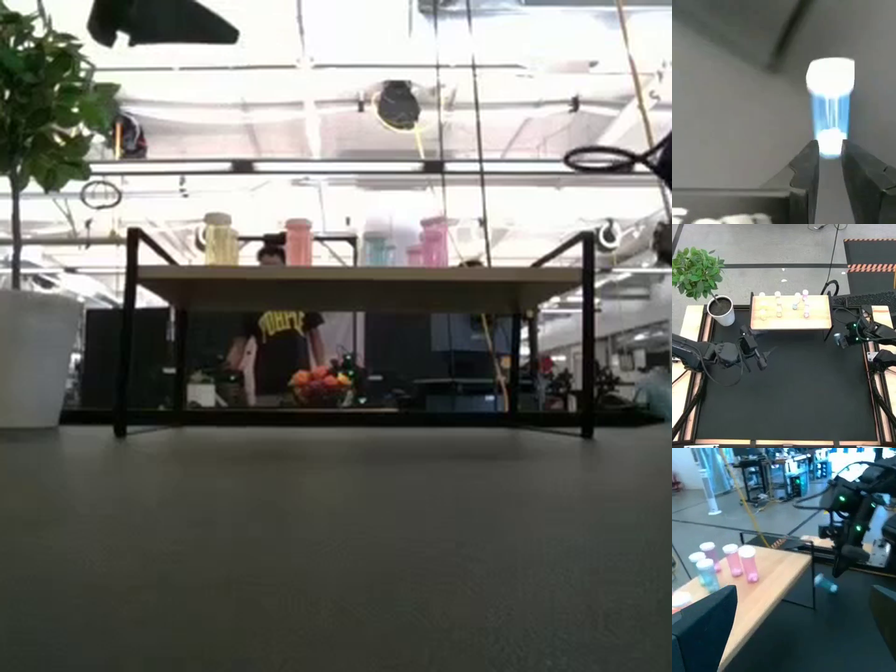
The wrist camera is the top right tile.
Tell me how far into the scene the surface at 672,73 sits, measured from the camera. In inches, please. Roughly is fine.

9 inches, roughly.

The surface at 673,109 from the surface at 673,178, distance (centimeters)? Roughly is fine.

7 centimeters or so.

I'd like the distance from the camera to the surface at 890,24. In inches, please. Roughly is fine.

The surface at 890,24 sits about 6 inches away.

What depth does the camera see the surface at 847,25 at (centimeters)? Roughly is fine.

That's 16 centimeters.

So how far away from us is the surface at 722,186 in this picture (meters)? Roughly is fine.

Depth: 0.19 meters.

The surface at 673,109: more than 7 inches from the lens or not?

yes

